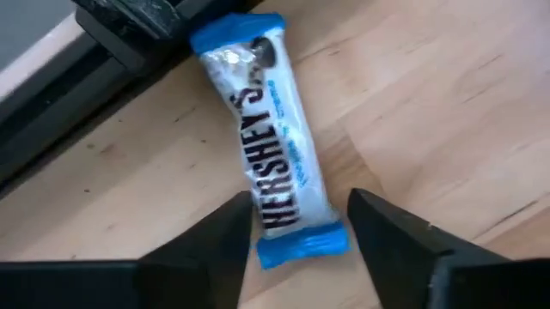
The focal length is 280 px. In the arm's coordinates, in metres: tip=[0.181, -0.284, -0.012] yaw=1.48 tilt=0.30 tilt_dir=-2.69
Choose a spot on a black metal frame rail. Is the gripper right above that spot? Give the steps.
Black metal frame rail: at (129, 34)
Spot straight below the gripper: (307, 201)
Gap right in the picture ≈ -0.058 m
Gap up in the picture ≈ 0.059 m
Picture right, in the arm's axes = (cos(yaw), sin(yaw)) = (cos(1.48), sin(1.48)) = (0.091, 0.996)
Picture up, in the arm's axes = (-sin(yaw), cos(yaw)) = (-0.996, 0.091)
Move = gap right · picture right + gap up · picture up = -0.058 · (0.091, 0.996) + 0.059 · (-0.996, 0.091) = (-0.064, -0.052) m
Goal = tip + move = (0.181, -0.284) + (-0.064, -0.052) = (0.117, -0.336) m
Length of the move = √((-0.064)² + (-0.052)²) = 0.082 m
Lined up (within 0.02 m)? 0.082 ≥ 0.02, so no
